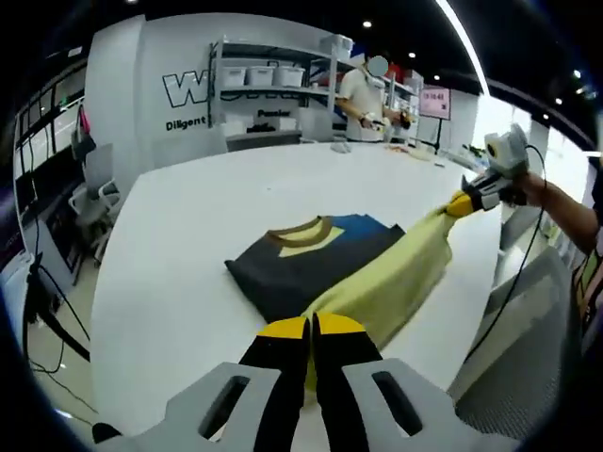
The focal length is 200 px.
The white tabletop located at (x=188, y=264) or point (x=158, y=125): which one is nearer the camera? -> Weighing the white tabletop located at (x=188, y=264) against point (x=158, y=125) for camera distance, the nearer is the white tabletop located at (x=188, y=264).
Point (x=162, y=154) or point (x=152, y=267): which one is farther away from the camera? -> Comparing point (x=162, y=154) with point (x=152, y=267), the object at greater depth is point (x=162, y=154).
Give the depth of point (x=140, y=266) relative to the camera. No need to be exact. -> Looking through the camera, point (x=140, y=266) is about 27 centimeters away.
